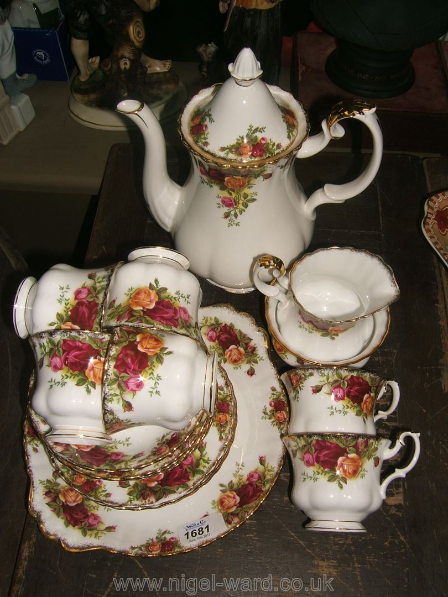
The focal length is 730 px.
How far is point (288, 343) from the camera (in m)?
0.751
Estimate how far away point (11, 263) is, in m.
0.829
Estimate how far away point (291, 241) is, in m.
0.766
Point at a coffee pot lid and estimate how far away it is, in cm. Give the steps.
Position in the image: (244, 117)
Edge pixels: (180, 119), (305, 113)
Size in pixels = √((305 − 180)² + (119 − 113)²) = 125 px
Physical size ≈ 11.5 cm
Distance from the camera = focal length × physical size ÷ size in pixels = 730 × 11.5 ÷ 125 = 67.2 cm
